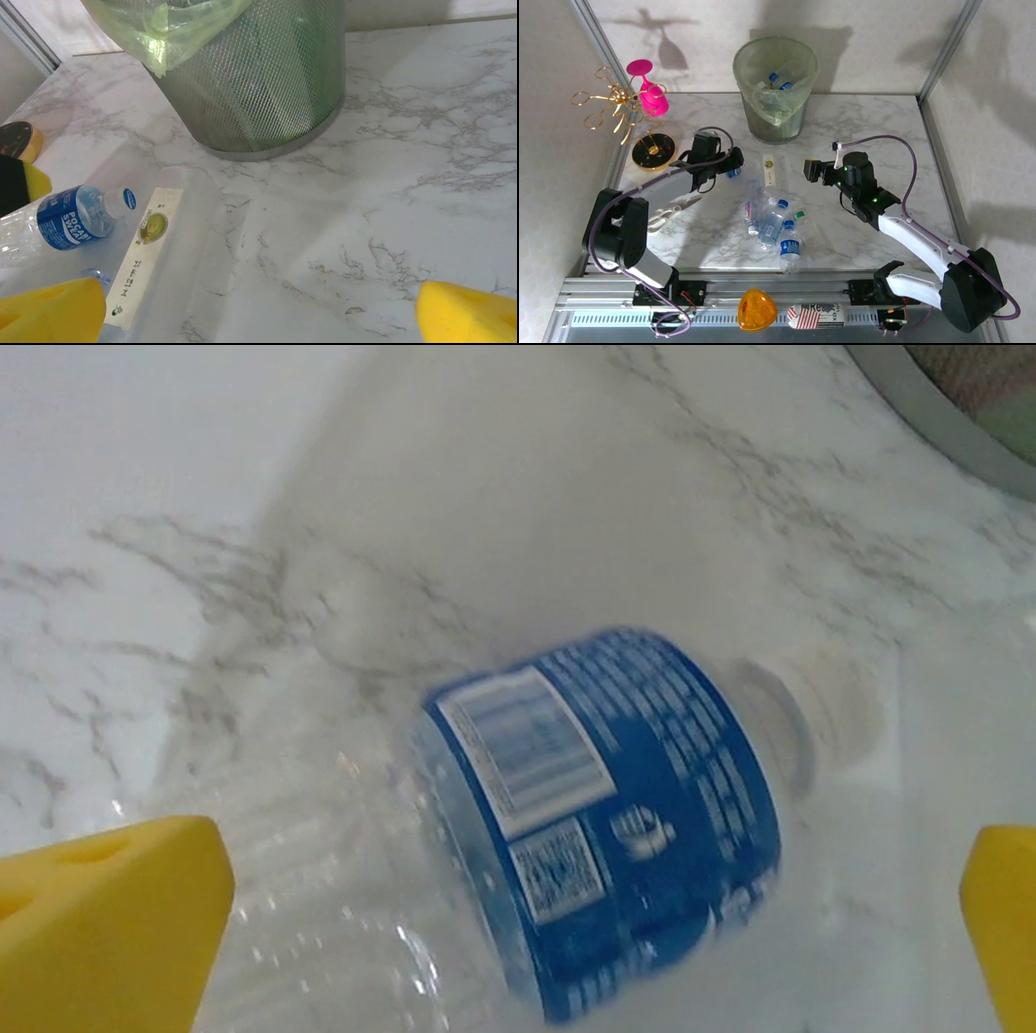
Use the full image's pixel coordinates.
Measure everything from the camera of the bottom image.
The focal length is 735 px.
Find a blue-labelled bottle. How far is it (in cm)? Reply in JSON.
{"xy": [600, 822], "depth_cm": 11.2}
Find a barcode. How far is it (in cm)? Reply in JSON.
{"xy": [526, 743], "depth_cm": 11.8}
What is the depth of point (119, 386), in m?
0.156
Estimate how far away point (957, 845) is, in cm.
18.6
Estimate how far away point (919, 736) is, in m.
0.202
